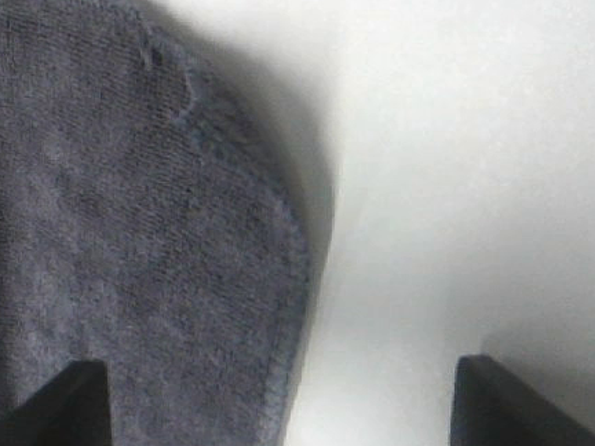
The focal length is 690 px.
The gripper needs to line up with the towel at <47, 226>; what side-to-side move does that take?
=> 6.6 cm left.
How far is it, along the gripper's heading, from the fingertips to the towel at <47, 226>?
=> 8.7 cm.
